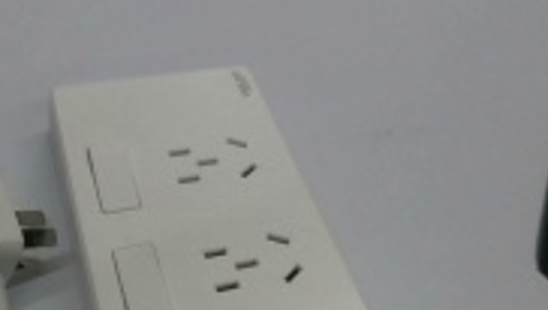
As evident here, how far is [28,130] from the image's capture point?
26.4cm

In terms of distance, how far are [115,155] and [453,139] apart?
6.48 inches

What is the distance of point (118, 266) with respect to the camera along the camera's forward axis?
8.14 inches

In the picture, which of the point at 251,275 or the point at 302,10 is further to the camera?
the point at 302,10

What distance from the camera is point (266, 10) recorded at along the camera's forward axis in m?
0.352

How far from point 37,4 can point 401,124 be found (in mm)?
189

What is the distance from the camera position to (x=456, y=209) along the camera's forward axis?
29.2cm

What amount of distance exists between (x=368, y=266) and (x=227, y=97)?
0.087 m

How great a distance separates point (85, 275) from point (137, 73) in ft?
0.396

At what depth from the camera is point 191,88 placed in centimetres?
26.6

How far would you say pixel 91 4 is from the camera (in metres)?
0.324

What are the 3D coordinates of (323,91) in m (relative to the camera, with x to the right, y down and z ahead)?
(0.023, -0.031, 0.321)

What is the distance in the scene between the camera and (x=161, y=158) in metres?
0.240

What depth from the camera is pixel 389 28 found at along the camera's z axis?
365 mm

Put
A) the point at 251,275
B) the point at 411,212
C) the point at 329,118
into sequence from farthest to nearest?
the point at 329,118
the point at 411,212
the point at 251,275

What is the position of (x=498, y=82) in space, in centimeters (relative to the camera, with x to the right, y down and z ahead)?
(11.5, -3.8, 35.5)

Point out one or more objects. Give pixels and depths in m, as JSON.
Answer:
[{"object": "white power strip", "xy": [236, 275], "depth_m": 0.217}]

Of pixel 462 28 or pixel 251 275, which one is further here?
pixel 462 28
